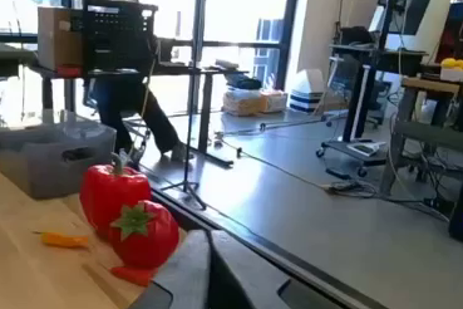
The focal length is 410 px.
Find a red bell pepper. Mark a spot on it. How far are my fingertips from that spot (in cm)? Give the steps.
Where the fingertips would meet: pixel (216, 248), depth ≈ 10.9 cm
Red bell pepper: pixel (116, 187), depth ≈ 45.0 cm
Forward = object depth − fingertip depth = 45.0 − 10.9 = 34.1 cm
Right of the fingertips ≈ -7.8 cm
Down from the fingertips ≈ -0.9 cm
Straight-line distance = √(forward² + right² + down²) = √(34.1² + (-7.8)² + (-0.9)²) = 35.0 cm
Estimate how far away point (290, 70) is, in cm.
531.8
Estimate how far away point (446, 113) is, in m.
2.832
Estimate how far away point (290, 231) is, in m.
2.384
